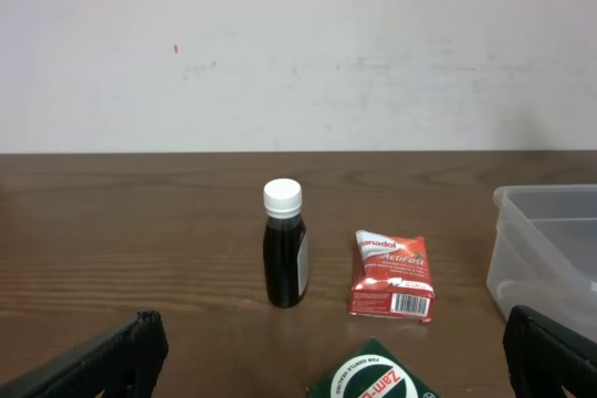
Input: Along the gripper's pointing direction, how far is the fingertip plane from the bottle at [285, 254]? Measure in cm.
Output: ~17.1 cm.
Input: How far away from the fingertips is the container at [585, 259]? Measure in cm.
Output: ~33.7 cm.
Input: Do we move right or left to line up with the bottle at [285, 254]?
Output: Left.
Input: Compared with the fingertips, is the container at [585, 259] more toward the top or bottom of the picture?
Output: Top.
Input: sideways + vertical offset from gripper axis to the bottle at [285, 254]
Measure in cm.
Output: Left: 3.2 cm, down: 9.6 cm.
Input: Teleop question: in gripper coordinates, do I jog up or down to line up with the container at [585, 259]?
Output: Down.
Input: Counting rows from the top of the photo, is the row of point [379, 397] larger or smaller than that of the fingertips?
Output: Larger.
